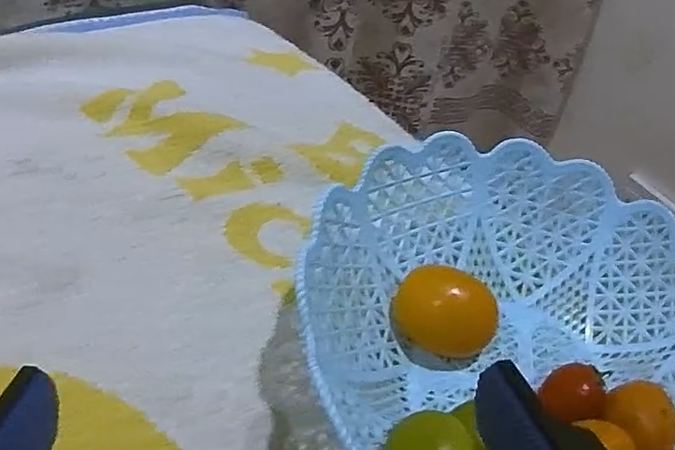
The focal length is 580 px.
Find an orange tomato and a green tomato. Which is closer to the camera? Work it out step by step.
Orange tomato: at (446, 310), depth ≈ 21.3 cm
Green tomato: at (430, 449), depth ≈ 15.1 cm
Compare the depths: 15.1 < 21.3
Closer: green tomato
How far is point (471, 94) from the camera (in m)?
0.925
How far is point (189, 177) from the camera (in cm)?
29.6
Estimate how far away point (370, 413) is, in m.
0.186
